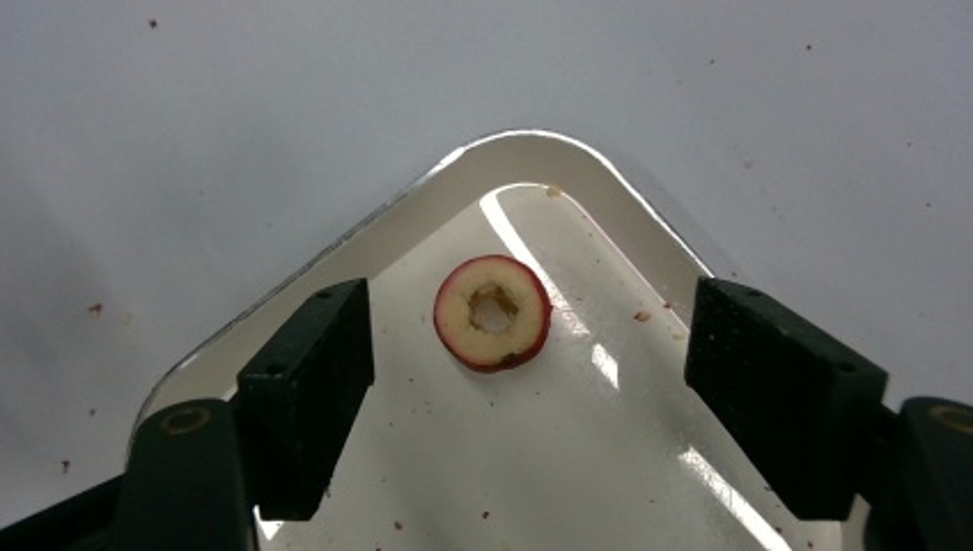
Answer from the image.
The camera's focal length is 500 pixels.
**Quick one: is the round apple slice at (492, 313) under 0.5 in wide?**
nope

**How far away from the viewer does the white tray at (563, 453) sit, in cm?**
The white tray at (563, 453) sits about 13.1 cm away.

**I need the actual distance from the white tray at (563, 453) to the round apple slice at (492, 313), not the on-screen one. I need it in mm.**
~42 mm

